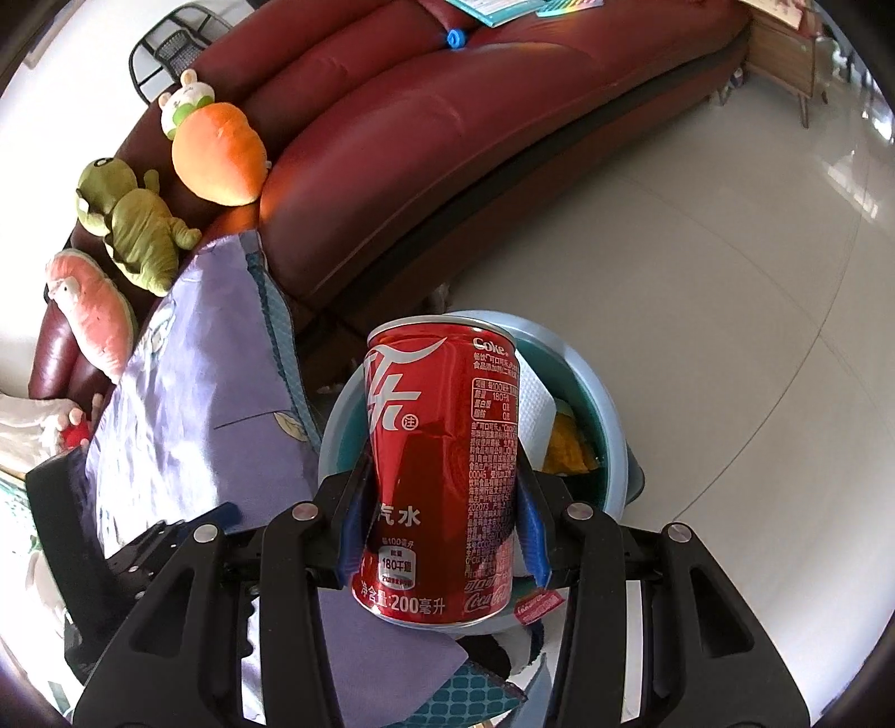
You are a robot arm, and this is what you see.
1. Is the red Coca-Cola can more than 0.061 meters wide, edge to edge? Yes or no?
No.
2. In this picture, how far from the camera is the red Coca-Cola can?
From the lens, the red Coca-Cola can is about 0.086 meters away.
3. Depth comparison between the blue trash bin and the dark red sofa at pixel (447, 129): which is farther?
Between the blue trash bin and the dark red sofa, the greater distance from the camera belongs to the dark red sofa.
